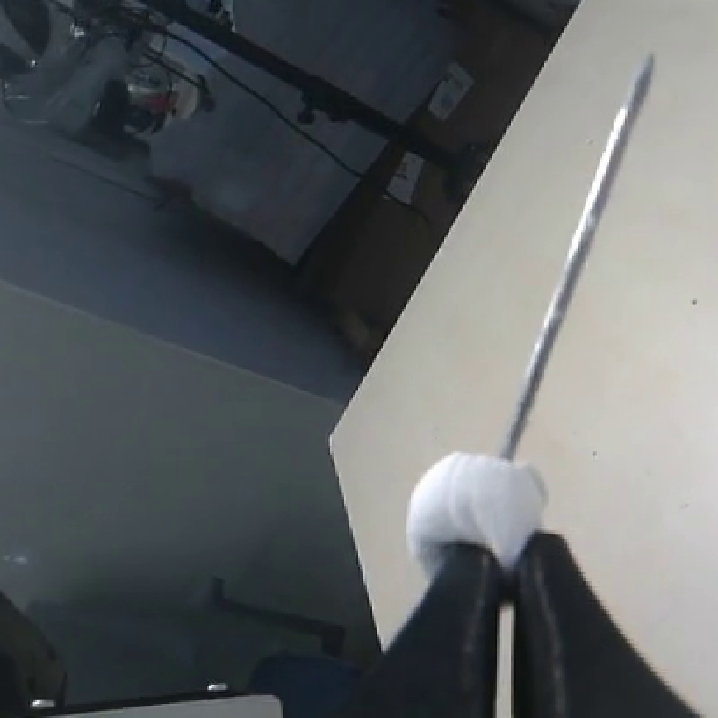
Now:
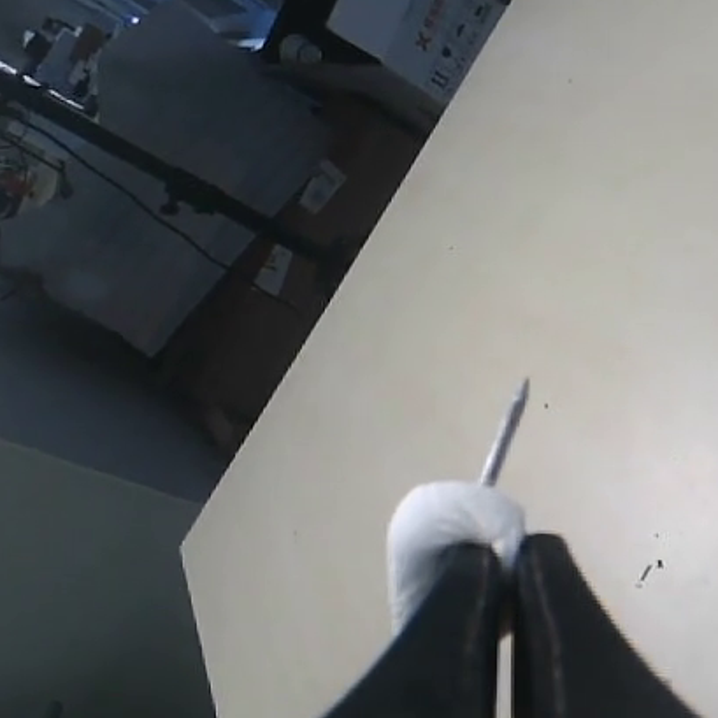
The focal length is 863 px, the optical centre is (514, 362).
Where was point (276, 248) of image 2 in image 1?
[406, 155]
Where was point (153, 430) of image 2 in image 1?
[296, 336]
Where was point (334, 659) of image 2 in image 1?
hidden
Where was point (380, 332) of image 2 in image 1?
[517, 232]
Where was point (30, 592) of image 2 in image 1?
[194, 482]
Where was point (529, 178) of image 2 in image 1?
[676, 62]
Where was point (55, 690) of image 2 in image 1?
[218, 571]
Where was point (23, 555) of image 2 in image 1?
[186, 448]
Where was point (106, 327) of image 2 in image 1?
[250, 236]
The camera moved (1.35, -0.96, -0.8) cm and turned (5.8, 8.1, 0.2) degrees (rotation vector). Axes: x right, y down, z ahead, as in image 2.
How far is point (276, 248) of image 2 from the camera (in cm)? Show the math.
Match in image 1: (406, 155)
Lens distortion: small
Without the rotation = (406, 155) rotated by (-5.8, -8.1, -0.2) degrees = (282, 242)
Disparity in x = 282 - 276 = 6 px, too small to triangulate
Depth by eye ≈ 182.4 cm
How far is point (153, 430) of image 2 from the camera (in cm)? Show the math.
Match in image 1: (296, 336)
Lens distortion: small
Without the rotation = (296, 336) rotated by (-5.8, -8.1, -0.2) degrees = (160, 425)
Disparity in x = 160 - 153 = 7 px, too small to triangulate
Depth by eye ≈ 175.8 cm
